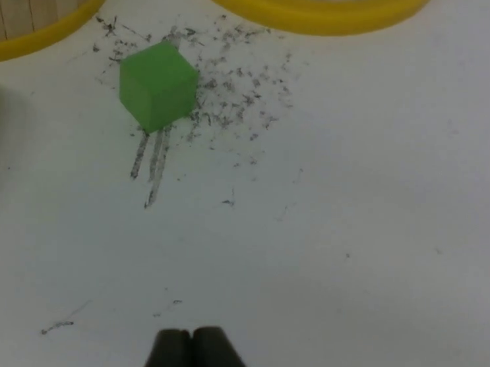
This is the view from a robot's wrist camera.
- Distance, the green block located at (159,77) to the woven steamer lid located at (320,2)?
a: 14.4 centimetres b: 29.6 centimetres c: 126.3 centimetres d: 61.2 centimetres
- a: 14.4 centimetres
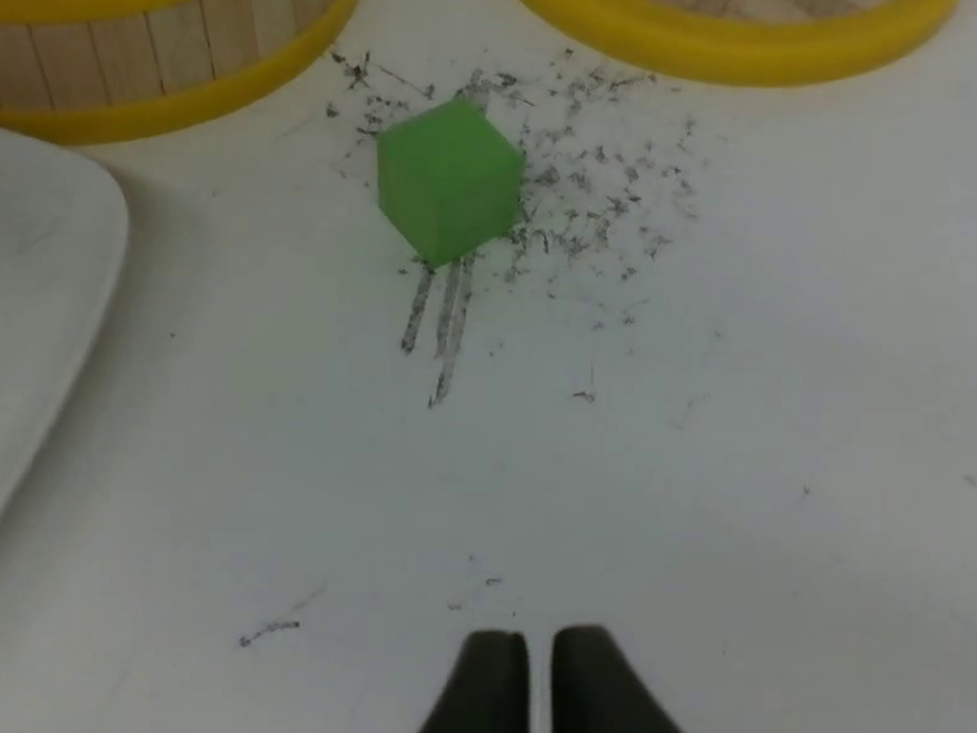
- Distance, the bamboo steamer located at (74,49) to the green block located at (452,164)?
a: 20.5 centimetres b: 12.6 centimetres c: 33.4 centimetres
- b: 12.6 centimetres
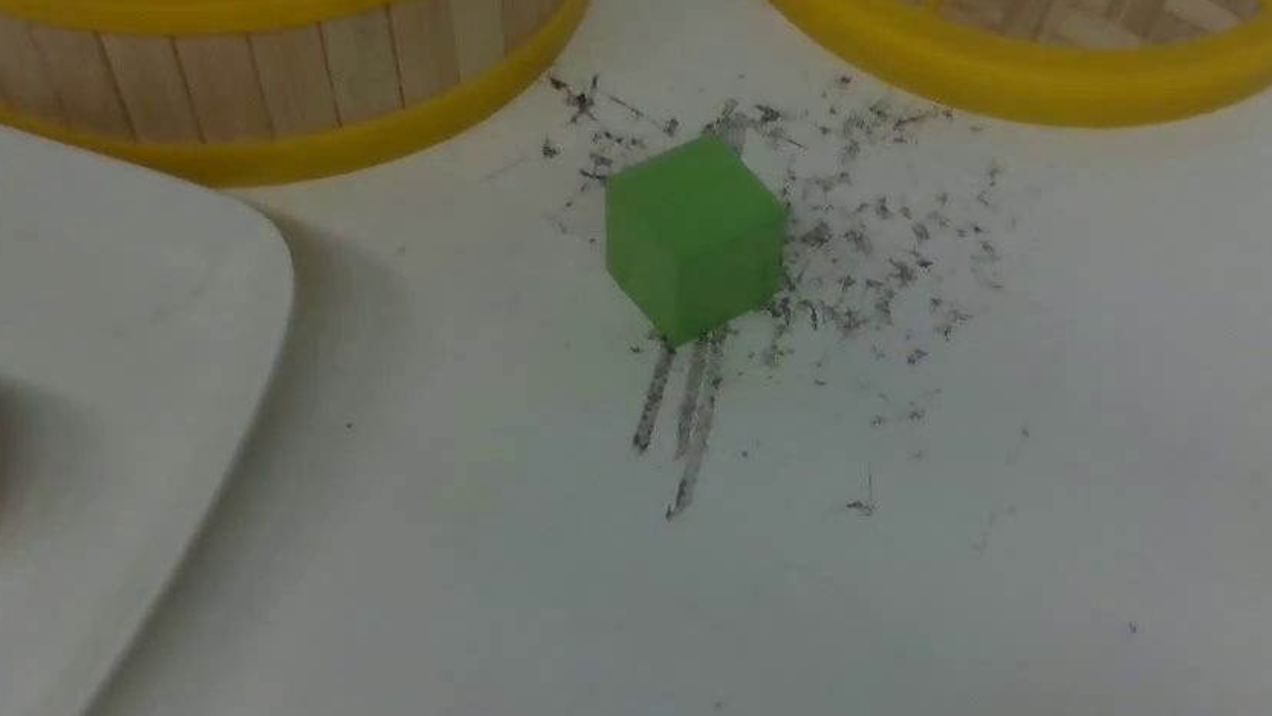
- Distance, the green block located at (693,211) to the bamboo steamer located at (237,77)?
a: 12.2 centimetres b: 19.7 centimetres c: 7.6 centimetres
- a: 12.2 centimetres
